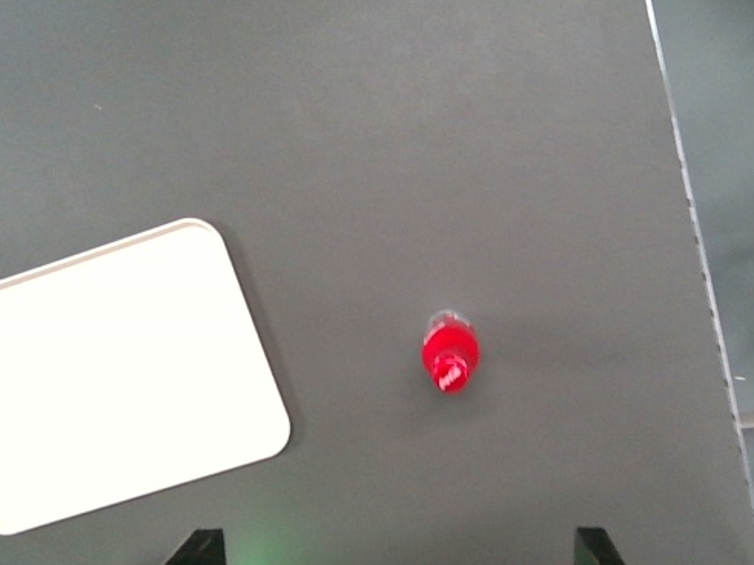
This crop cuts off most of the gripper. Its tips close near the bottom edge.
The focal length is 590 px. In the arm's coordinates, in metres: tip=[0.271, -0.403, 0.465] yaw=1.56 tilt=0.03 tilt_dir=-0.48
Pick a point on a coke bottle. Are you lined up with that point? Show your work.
Coke bottle: pixel (449, 353)
Spot straight below the gripper: (429, 316)
Offset right in the image: about 0.018 m
Offset up in the image: about -0.011 m
Image right, in the arm's axes = (cos(yaw), sin(yaw)) = (cos(1.56), sin(1.56)) = (0.011, 1.000)
Image up, in the arm's axes = (-sin(yaw), cos(yaw)) = (-1.000, 0.011)
Move = offset right * image right + offset up * image up = 0.018 * (0.011, 1.000) + (-0.011) * (-1.000, 0.011) = (0.011, 0.018) m
Target = tip + move = (0.271, -0.403) + (0.011, 0.018) = (0.282, -0.385) m
Distance to move = sqrt(0.011^2 + 0.018^2) = 0.021 m
Lined up (within 0.02 m)? 0.021 >= 0.02, so no
